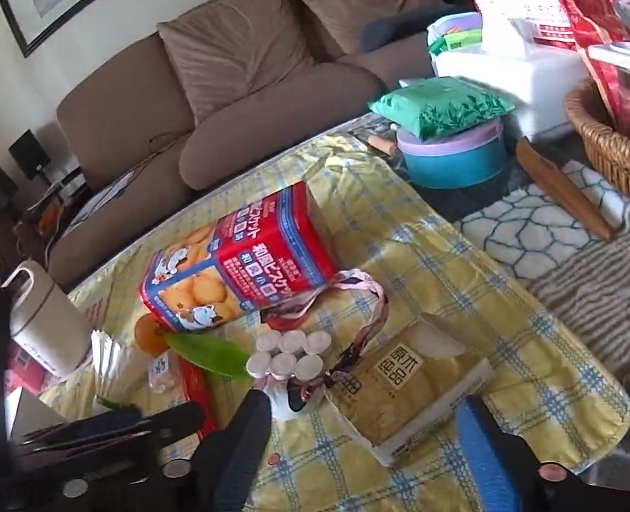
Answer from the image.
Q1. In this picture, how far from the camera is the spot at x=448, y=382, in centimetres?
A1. ~16.1cm

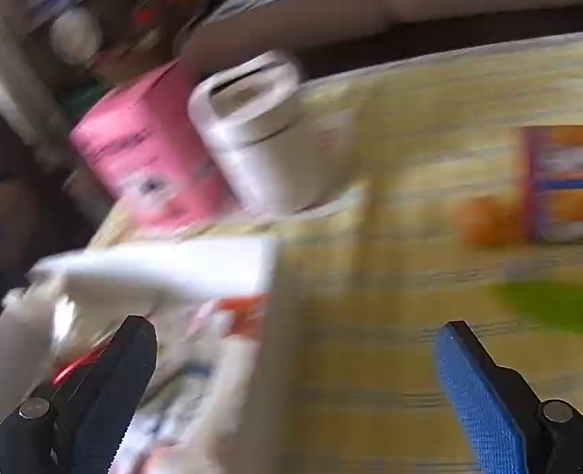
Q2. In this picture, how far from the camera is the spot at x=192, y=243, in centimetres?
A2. ~32.8cm

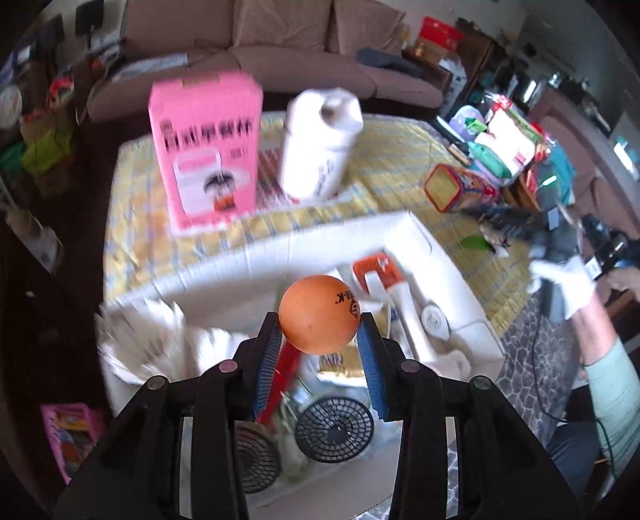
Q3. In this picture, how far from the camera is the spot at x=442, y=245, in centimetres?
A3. ~35.0cm

